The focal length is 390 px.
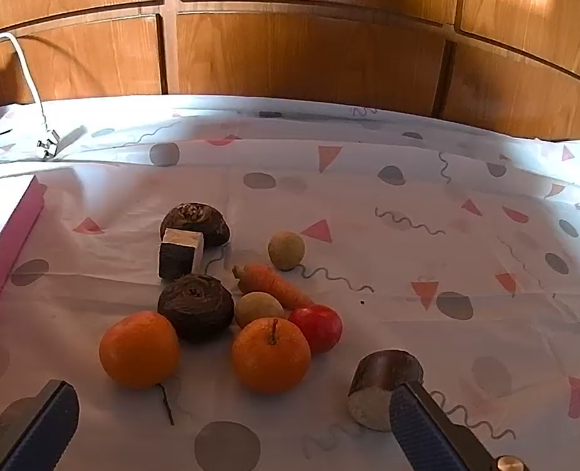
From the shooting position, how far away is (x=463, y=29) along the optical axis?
0.456 m

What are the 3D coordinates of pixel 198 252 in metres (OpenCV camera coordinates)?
(-0.058, 0.011, 0.241)

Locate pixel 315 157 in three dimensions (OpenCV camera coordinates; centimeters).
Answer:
(2.7, -7.9, 38.5)

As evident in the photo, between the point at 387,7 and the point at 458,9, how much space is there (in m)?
0.107

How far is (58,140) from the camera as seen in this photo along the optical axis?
1.272 ft

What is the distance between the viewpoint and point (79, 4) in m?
0.399

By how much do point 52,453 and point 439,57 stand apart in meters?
0.583

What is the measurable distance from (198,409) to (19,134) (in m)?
0.483

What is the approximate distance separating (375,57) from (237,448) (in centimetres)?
49.3

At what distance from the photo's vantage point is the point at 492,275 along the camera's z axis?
0.959 feet

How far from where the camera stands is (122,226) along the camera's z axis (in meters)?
0.289

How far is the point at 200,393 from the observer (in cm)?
18.2

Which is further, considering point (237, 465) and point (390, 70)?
point (390, 70)

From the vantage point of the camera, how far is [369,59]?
485 millimetres

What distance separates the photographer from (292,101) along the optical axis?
1.624ft

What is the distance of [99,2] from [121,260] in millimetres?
389

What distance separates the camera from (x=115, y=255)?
258 mm

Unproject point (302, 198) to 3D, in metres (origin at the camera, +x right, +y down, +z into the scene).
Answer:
(0.012, -0.033, 0.348)

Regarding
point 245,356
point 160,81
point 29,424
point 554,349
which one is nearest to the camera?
point 29,424

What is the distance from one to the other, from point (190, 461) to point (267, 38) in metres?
0.482

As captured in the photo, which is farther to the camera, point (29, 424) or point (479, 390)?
point (479, 390)

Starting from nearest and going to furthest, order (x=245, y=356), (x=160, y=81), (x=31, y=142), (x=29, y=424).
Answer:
(x=29, y=424)
(x=245, y=356)
(x=31, y=142)
(x=160, y=81)

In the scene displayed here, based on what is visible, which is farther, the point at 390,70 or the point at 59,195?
the point at 390,70
